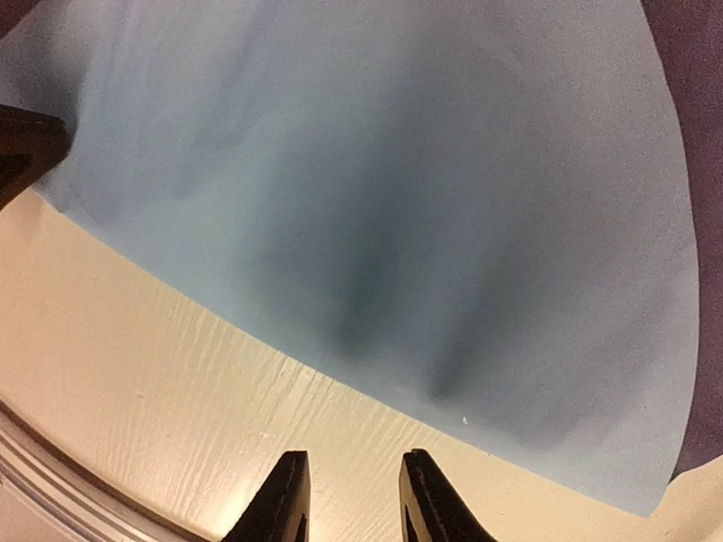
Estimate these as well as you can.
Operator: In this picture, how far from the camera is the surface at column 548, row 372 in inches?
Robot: Roughly 5.2 inches
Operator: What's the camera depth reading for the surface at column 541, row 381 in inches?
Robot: Roughly 5.3 inches
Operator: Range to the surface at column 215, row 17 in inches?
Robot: Roughly 4.2 inches
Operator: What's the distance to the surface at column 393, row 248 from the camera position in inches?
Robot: Roughly 4.9 inches
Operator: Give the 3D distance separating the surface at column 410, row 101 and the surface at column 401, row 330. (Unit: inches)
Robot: Roughly 3.0 inches
